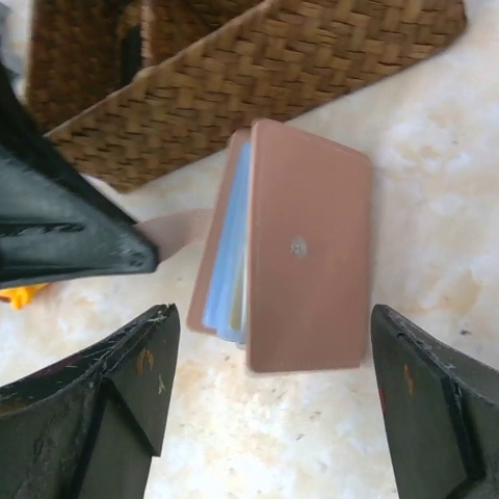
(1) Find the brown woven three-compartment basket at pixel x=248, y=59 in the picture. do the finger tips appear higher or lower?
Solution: lower
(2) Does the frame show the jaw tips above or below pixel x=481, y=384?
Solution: above
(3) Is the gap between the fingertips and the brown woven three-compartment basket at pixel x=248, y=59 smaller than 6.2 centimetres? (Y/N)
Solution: N
